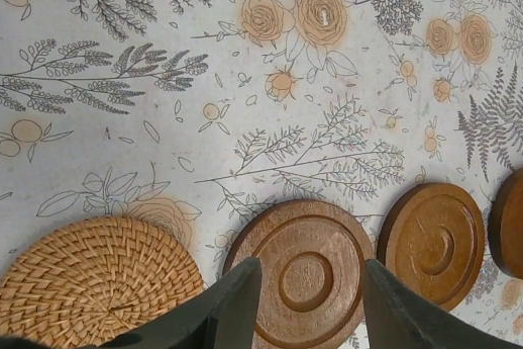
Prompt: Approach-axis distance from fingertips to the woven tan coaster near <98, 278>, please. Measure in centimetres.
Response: Approx. 2.2cm.

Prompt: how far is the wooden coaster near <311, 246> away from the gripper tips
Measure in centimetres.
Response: I estimate 10.7cm.

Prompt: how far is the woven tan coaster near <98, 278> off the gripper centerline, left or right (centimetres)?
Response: Around 10.9cm to the left.

